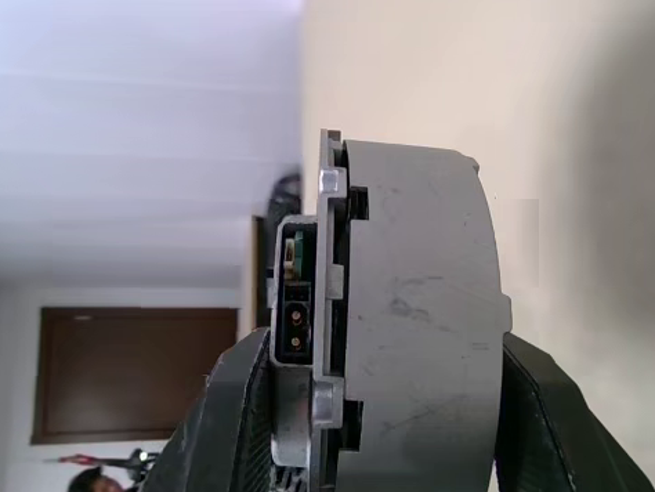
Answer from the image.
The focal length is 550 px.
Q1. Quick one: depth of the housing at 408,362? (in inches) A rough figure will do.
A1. Depth: 3 inches.

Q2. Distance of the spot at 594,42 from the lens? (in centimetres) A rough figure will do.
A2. About 20 centimetres.

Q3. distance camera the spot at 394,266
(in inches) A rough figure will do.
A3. That's 3 inches.

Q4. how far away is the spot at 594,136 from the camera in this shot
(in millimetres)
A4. Looks like 192 millimetres.

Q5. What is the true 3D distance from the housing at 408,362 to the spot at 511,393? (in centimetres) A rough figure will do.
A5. Close to 2 centimetres.

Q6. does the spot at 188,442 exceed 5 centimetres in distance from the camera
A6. yep

